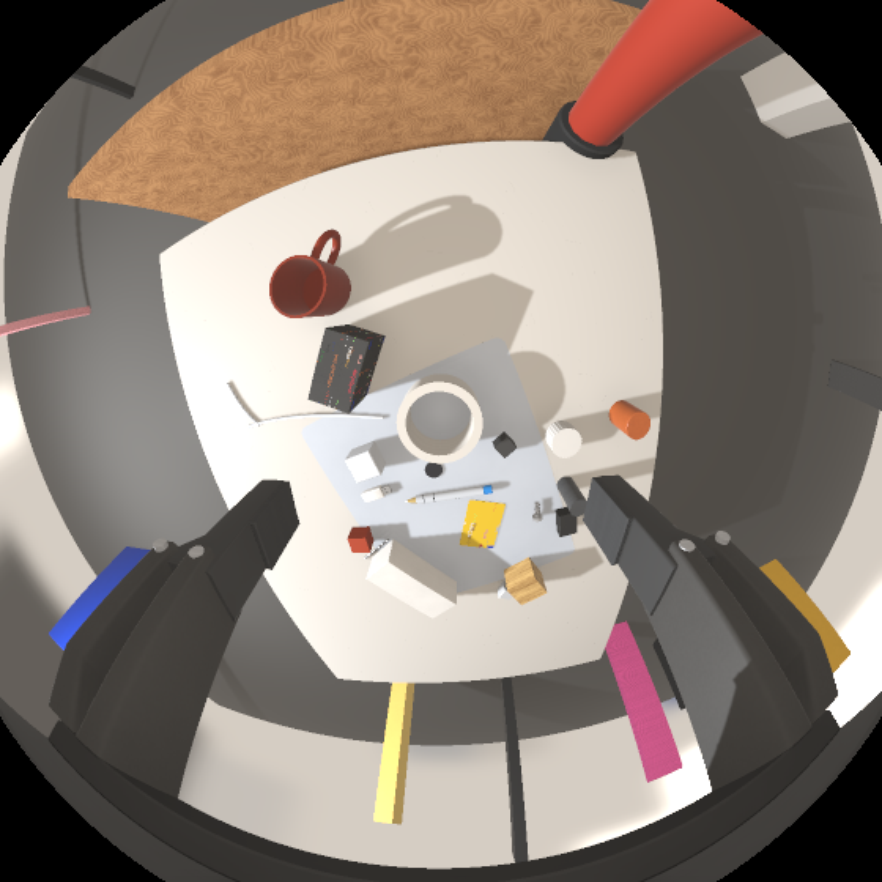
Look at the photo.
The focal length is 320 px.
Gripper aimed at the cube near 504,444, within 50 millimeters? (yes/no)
No
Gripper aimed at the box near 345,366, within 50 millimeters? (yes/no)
No
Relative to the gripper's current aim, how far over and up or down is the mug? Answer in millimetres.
163 millimeters to the left, then 120 millimeters up
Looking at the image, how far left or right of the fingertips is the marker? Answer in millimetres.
16 millimeters to the right
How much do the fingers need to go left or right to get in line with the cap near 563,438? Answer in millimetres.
153 millimeters to the right
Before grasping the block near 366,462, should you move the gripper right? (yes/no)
No
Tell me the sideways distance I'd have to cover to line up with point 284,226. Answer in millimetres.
196 millimeters to the left
